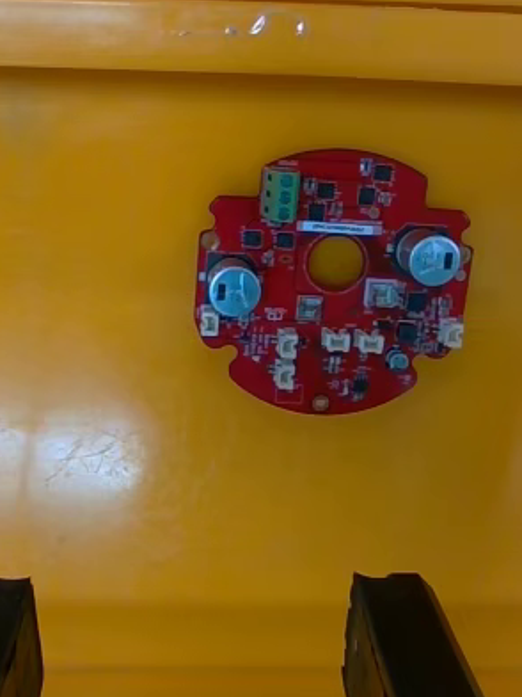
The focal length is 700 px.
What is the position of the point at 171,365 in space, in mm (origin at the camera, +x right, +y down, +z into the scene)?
(-33, 6, 254)

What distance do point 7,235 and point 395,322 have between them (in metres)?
0.133

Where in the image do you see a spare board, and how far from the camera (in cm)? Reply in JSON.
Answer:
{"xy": [331, 280], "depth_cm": 23.7}

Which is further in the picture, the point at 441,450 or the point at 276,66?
the point at 441,450

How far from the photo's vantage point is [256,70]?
5.82 inches

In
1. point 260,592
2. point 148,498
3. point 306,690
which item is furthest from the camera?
point 306,690

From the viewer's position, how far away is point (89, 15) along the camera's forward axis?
5.44 inches

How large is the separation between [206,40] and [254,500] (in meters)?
0.192

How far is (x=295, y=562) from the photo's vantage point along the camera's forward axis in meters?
0.306

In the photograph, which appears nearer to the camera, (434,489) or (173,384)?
(173,384)

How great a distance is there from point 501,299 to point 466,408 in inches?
1.79

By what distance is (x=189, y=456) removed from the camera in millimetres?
274

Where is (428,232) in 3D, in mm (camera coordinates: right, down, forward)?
(52, -37, 222)

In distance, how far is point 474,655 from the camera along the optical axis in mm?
343

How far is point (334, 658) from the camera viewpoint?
336 millimetres

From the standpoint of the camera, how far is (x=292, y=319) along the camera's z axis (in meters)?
0.237

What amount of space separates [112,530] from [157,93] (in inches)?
6.89

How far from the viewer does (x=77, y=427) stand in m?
0.263
